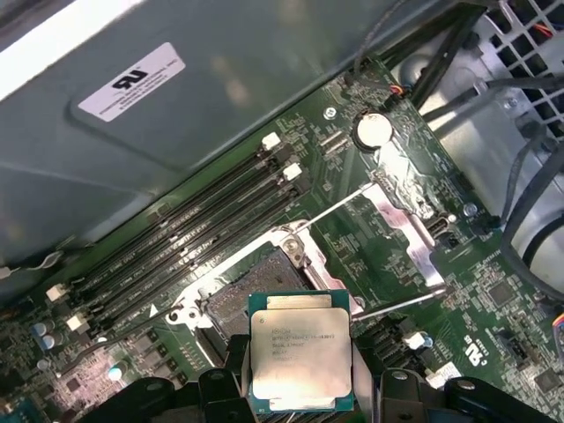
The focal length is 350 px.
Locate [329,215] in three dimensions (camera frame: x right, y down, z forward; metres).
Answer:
(0.029, 0.000, 0.208)

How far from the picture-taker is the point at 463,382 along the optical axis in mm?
105

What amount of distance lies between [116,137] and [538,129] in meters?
0.240

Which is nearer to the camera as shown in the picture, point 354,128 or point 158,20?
point 158,20

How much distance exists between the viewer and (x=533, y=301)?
206 millimetres

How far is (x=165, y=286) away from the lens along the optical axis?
0.677ft

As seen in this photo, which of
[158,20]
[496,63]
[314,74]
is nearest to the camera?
[158,20]

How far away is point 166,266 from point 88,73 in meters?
0.140

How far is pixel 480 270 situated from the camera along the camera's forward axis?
207 millimetres

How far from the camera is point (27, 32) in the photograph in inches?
2.40

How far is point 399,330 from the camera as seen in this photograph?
190 mm

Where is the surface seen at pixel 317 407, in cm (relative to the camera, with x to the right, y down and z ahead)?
(1.6, 8.3, 15.0)

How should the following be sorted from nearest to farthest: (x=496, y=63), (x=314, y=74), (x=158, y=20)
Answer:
1. (x=158, y=20)
2. (x=314, y=74)
3. (x=496, y=63)

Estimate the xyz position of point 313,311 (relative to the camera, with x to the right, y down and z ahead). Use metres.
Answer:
(0.015, 0.042, 0.152)

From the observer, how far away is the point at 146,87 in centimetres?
10.5

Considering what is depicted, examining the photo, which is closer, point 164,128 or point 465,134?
point 164,128

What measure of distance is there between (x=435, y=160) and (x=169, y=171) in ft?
0.502

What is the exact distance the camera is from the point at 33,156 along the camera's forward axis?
0.101 metres

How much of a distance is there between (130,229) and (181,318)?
61 millimetres

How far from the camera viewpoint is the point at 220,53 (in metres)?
0.113

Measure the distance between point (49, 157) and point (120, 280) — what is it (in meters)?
0.119

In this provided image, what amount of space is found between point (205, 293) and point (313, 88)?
13.7cm

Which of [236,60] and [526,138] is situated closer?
[236,60]
